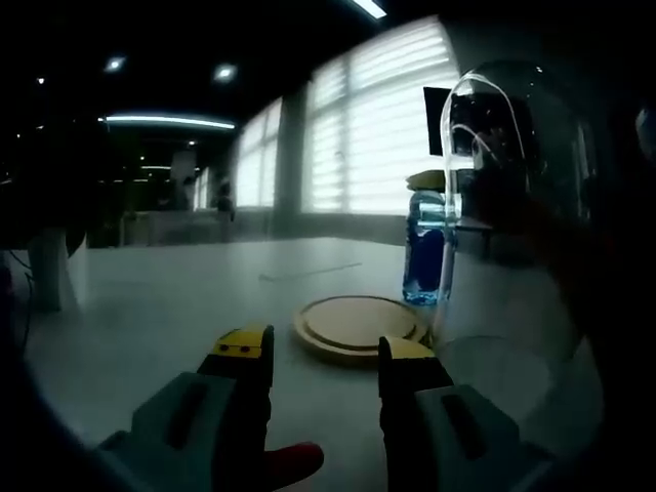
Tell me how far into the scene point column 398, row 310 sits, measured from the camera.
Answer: 0.30 m.
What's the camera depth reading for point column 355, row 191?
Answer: It's roughly 1.85 m from the lens.
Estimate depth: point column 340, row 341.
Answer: Looks like 0.21 m.
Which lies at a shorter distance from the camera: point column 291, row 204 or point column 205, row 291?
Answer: Point column 205, row 291 is in front.
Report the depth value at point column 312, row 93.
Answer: It's roughly 2.24 m from the lens.
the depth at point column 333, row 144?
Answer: Approximately 2.01 m.
